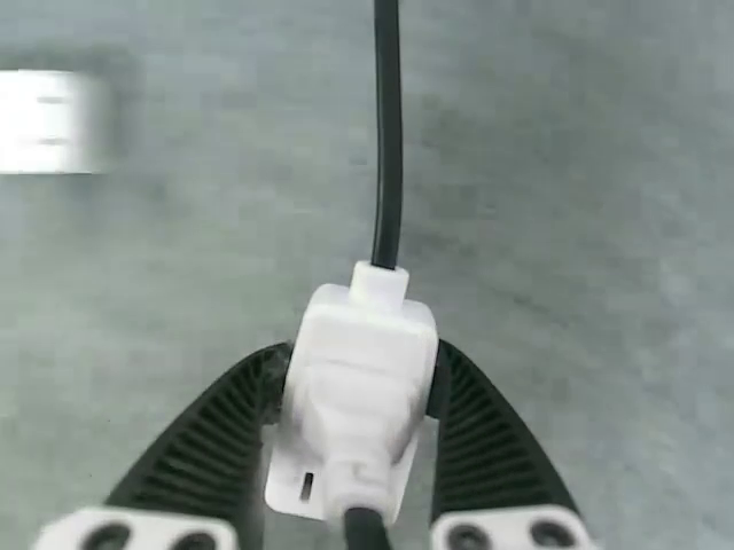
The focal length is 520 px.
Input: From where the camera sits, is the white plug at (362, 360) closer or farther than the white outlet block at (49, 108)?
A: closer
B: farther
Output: A
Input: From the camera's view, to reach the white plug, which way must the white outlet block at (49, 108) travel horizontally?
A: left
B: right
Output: B
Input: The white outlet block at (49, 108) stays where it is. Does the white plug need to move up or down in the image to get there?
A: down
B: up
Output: B
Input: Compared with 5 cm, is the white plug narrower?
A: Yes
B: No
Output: A
